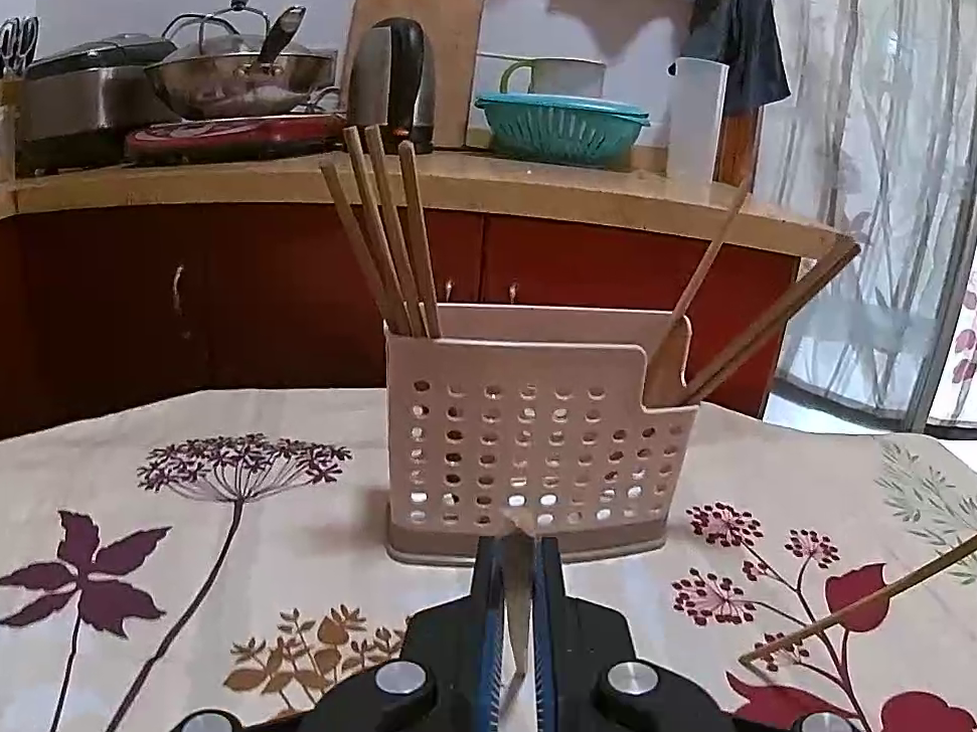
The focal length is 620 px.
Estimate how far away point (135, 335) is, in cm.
74.8
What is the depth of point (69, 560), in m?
0.313
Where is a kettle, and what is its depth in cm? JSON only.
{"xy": [393, 66], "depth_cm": 83.8}
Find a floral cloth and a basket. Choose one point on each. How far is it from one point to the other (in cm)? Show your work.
Floral cloth: pixel (79, 588), depth ≈ 29.6 cm
Basket: pixel (516, 411), depth ≈ 32.9 cm
Difference in the image plane ≈ 28.7 cm
Depth difference = 32.9 - 29.6 = 3.3 cm
Distance = √(difference in the image plane² + depth difference²) = √(28.7² + 3.3²) = 28.9 cm
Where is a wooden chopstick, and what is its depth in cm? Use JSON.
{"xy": [829, 265], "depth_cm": 29.7}
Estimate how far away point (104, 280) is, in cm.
71.4
